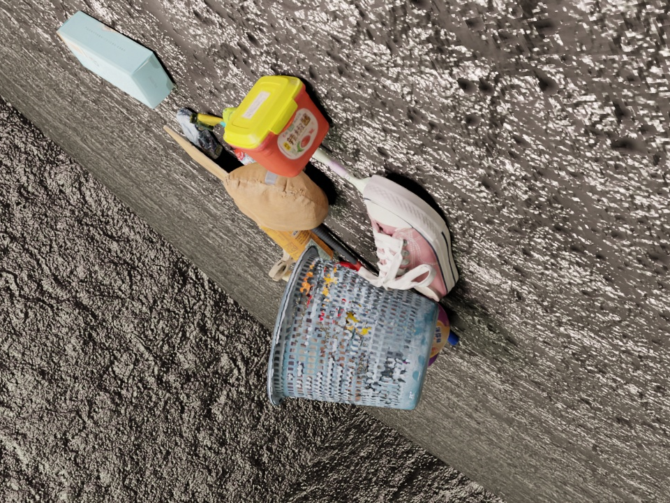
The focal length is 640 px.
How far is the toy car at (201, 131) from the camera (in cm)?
103.0
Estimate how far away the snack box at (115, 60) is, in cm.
93.9
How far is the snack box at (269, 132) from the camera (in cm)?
68.8
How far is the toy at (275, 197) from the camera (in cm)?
91.8
